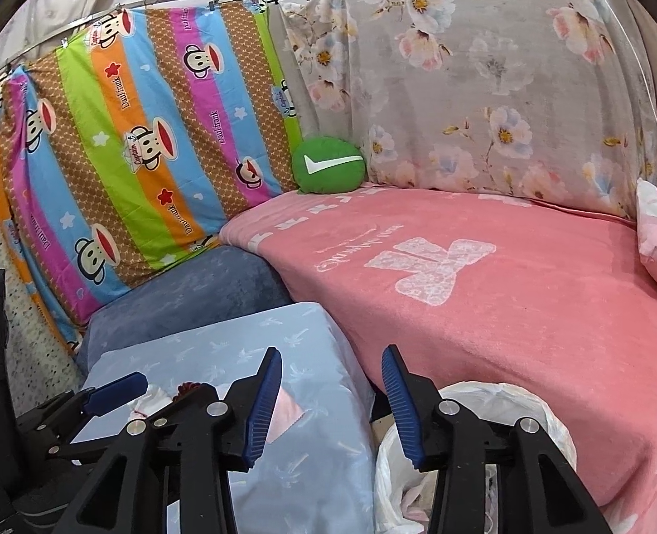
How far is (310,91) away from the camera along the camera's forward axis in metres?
1.154

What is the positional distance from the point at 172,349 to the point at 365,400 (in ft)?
1.460

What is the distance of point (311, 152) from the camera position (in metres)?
1.277

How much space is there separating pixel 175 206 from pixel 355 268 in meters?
0.806

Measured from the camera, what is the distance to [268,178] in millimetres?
1250

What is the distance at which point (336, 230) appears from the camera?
0.846 m

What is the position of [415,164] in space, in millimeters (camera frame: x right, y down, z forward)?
(357, -430, 1074)

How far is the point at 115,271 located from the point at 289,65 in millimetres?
1190

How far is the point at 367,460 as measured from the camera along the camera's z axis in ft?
0.899

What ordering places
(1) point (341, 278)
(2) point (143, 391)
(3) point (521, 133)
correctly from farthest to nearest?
(3) point (521, 133), (1) point (341, 278), (2) point (143, 391)

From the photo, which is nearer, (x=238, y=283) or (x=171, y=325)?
(x=171, y=325)

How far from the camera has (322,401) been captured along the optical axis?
1.213ft

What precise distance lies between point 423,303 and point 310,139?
1134 millimetres

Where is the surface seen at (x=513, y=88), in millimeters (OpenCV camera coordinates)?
(550, -553, 579)

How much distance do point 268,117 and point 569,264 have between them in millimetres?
1265

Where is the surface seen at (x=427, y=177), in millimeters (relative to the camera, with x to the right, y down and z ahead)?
(402, -373, 1061)

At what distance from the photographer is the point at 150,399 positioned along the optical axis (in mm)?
368

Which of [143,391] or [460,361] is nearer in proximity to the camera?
[143,391]

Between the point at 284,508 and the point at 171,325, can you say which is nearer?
the point at 284,508

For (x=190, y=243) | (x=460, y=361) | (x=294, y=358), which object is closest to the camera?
(x=460, y=361)

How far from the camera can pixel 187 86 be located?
0.845 m

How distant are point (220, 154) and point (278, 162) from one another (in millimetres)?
318

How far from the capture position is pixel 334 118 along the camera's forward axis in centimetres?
122.1
